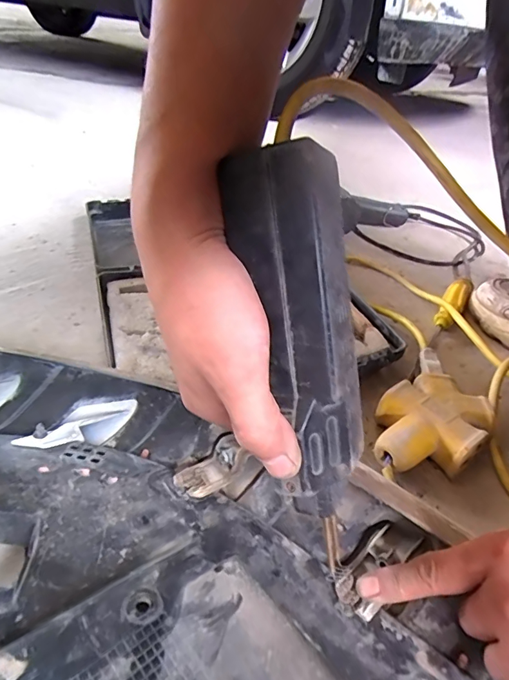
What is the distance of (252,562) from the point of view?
26.3cm

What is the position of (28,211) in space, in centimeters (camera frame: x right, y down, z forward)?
(-68.2, -38.8, 132.4)

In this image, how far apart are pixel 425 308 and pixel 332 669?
451mm

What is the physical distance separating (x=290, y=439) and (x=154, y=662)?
0.121 m

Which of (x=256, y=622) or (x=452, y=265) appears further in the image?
(x=452, y=265)

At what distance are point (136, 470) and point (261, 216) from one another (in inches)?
7.72

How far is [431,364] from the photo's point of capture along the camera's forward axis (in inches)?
16.66

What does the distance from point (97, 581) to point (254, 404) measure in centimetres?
14.4

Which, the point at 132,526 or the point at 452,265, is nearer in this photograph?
the point at 132,526

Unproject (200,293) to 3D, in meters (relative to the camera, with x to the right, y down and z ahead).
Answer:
(-0.023, -0.020, 0.189)

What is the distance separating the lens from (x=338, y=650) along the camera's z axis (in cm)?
22.9

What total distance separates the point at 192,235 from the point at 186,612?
18.8 cm

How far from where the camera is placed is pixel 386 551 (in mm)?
269

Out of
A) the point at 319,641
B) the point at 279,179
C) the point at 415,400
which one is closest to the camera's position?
the point at 279,179

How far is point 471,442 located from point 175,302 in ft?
0.887

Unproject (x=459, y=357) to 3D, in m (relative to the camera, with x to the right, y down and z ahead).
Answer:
(0.232, 0.019, 0.497)

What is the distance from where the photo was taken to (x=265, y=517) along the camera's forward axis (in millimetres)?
298

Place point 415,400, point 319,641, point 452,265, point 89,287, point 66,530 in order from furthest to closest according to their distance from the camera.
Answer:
point 452,265 > point 89,287 > point 415,400 > point 66,530 > point 319,641

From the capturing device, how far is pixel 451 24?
1191 mm

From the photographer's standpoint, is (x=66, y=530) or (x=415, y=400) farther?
(x=415, y=400)

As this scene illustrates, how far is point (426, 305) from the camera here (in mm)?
582

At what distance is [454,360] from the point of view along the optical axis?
494 mm

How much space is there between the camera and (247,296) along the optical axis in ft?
0.629
